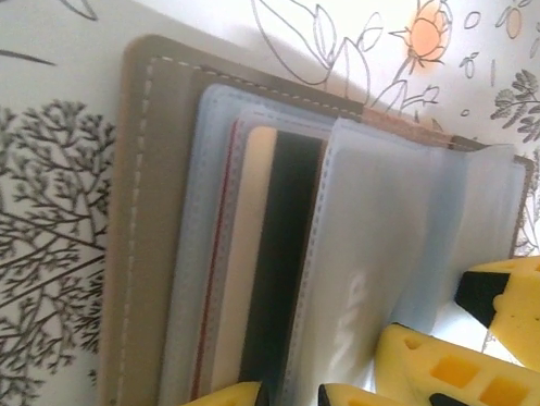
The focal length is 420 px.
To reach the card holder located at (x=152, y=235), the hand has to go left.
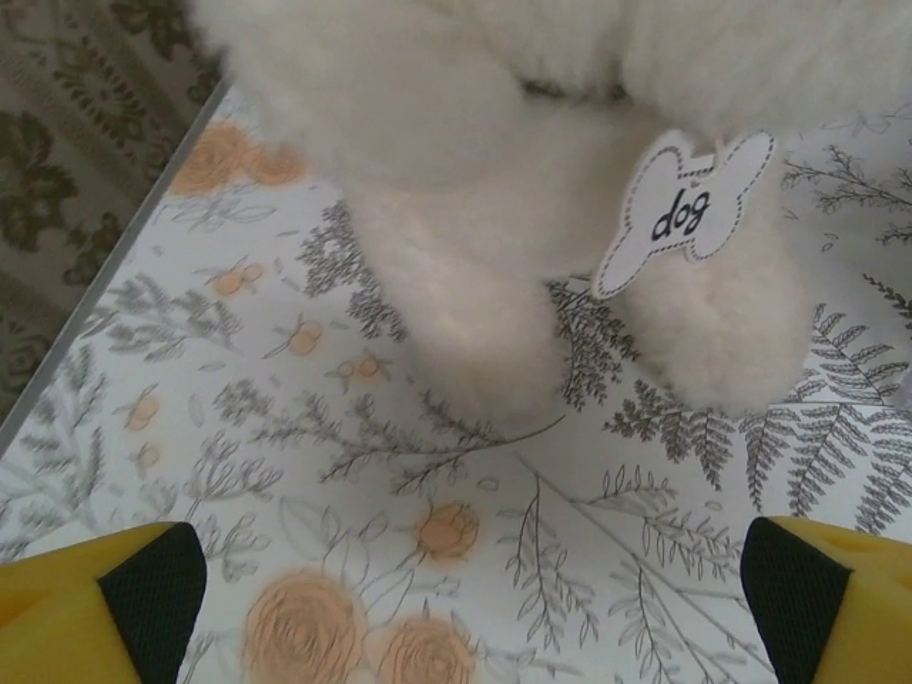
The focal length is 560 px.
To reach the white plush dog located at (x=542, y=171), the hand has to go right.
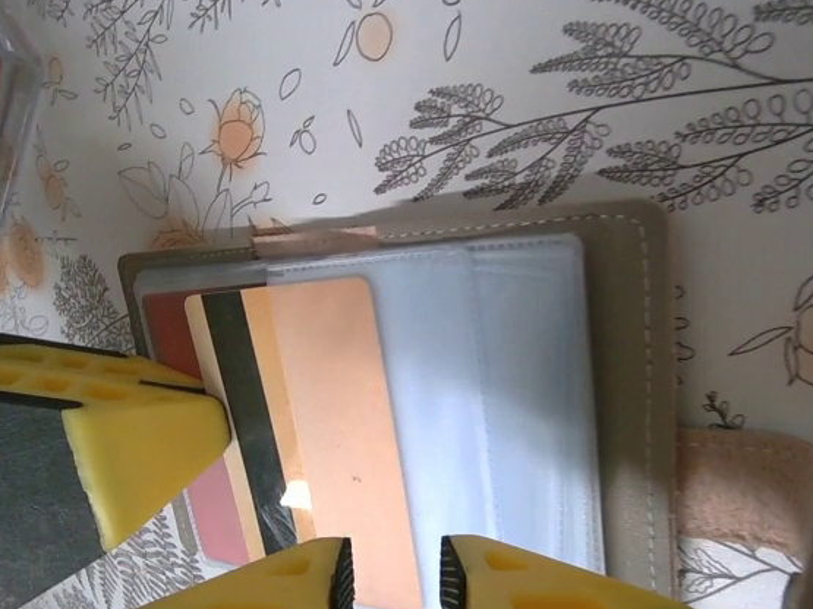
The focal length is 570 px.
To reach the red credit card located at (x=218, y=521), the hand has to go left.
